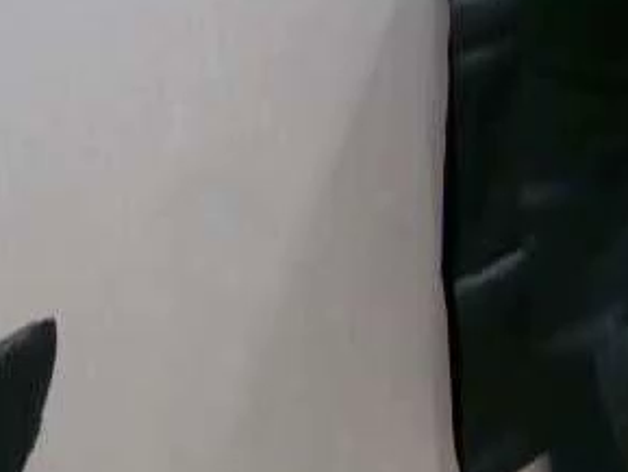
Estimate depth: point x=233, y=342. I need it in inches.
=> About 19.6 inches
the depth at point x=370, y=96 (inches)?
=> About 19.0 inches
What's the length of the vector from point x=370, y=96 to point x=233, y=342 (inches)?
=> About 6.2 inches
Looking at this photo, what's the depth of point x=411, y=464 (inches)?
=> About 20.6 inches
